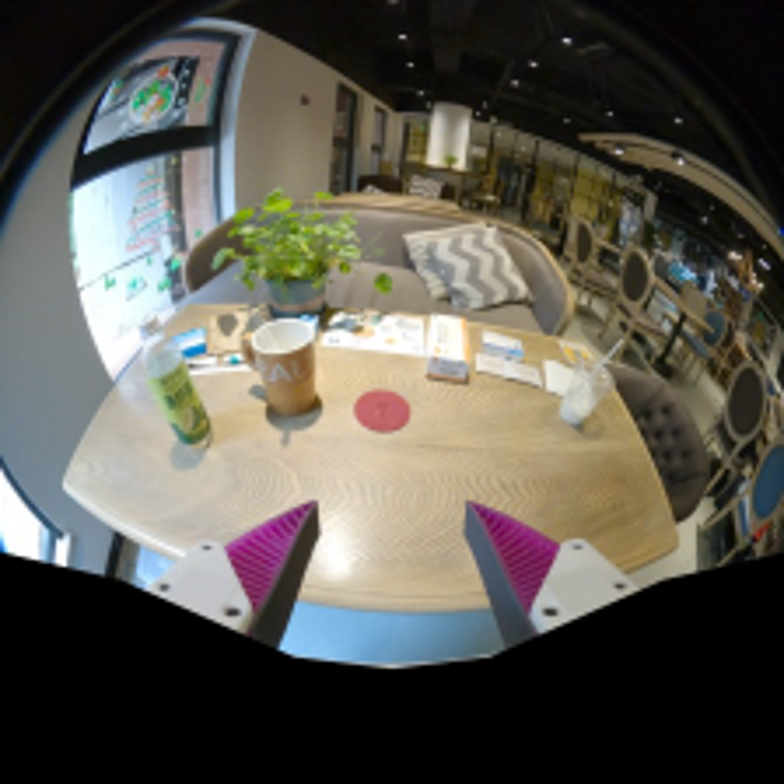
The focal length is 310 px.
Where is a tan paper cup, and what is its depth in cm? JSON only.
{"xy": [285, 362], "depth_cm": 38.6}
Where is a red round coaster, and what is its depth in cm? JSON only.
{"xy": [383, 411], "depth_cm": 49.3}
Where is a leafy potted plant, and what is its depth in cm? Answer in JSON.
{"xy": [295, 246], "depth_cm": 51.0}
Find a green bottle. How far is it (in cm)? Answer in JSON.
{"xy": [180, 400], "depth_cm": 33.1}
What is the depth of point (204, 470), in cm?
37.2
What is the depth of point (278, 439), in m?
0.432
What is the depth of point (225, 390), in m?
0.493
